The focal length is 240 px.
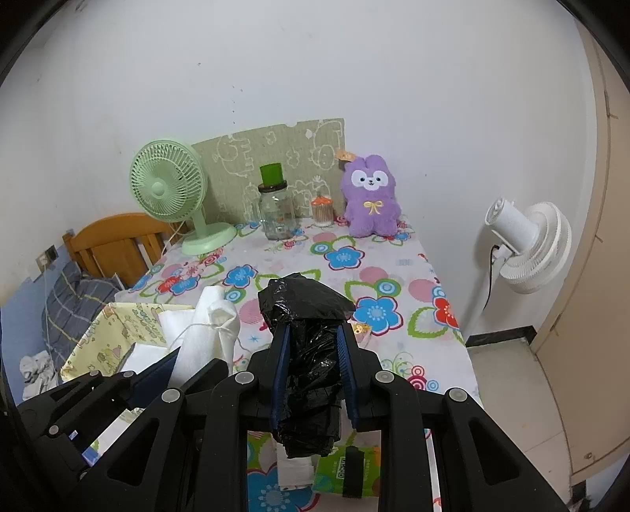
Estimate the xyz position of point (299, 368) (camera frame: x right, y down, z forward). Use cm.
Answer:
(-0.7, 5.0, 11.7)

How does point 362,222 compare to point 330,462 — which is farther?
point 362,222

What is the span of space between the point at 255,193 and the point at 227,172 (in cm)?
11.1

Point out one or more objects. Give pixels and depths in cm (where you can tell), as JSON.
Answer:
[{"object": "white cloth bag", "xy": [212, 331], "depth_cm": 14.1}, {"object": "crumpled black plastic bag", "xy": [306, 307], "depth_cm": 12.4}, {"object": "box", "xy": [114, 331], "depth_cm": 29.1}, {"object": "white floor fan", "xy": [527, 241]}, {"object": "green tissue pack", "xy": [330, 475], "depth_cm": 16.2}]

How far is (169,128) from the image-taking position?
22.51 inches

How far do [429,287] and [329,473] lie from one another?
0.337 meters

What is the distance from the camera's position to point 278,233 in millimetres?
595

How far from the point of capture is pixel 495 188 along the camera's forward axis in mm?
580

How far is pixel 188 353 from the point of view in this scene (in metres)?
0.127

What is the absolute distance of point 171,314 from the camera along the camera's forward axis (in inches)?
6.29

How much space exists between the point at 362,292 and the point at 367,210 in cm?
22.6

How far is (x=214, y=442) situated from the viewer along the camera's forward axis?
48 millimetres

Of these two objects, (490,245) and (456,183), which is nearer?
(456,183)

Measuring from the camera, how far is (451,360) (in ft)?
0.879

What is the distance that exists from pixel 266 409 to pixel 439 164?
0.721 metres

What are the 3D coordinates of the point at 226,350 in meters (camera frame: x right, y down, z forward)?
(-0.057, 0.053, 0.147)

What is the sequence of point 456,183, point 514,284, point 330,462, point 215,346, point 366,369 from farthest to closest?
point 456,183 > point 514,284 > point 330,462 > point 215,346 > point 366,369

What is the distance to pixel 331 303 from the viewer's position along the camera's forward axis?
135 mm
